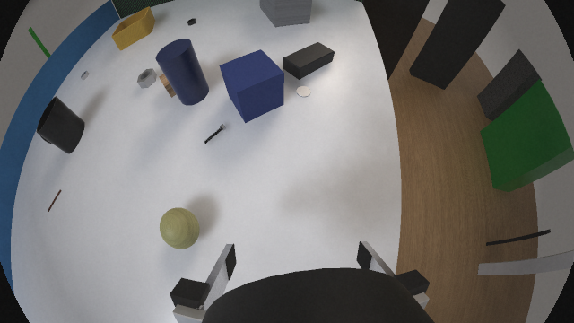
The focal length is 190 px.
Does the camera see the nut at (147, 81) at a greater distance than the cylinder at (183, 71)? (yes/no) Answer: yes
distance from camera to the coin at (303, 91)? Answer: Looks like 237mm.
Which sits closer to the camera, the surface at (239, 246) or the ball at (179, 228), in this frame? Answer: I'd say the ball at (179, 228).
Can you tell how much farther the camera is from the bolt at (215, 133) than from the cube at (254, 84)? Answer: 34mm more distance.
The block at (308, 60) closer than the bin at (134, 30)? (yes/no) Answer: yes
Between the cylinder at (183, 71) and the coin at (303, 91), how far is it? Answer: About 153mm.
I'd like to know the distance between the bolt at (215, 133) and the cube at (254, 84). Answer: Best guess: 74mm.
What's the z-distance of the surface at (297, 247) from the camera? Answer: 167mm from the camera.
